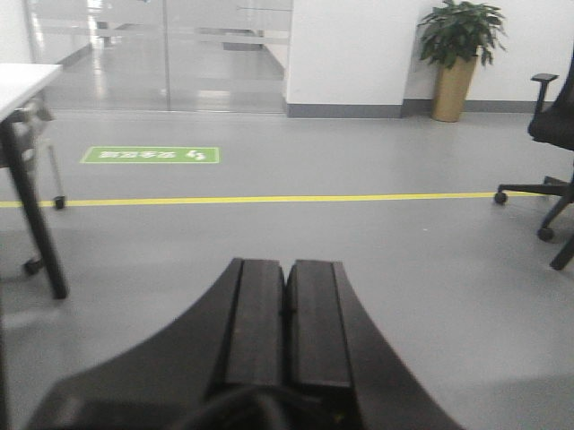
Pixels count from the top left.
Question: Which of the two, pixel [503, 182] or pixel [463, 100], is further from the camera? Return JSON.
Answer: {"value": "pixel [463, 100]"}

Question: Estimate the distance between the camera and pixel [358, 163]. Give it in m. Return JSON.
Answer: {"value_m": 2.75}

Question: Which sits in front relative to the camera, pixel [294, 223] or pixel [236, 170]? Return JSON.
Answer: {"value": "pixel [294, 223]"}

Question: Next: pixel [150, 275] or pixel [512, 170], which is closer to the camera? Return JSON.
Answer: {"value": "pixel [150, 275]"}

Question: What is the Euclidean distance between pixel [512, 170] and pixel [503, 182]? Give it in m. Return JSON.
Answer: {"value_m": 0.25}

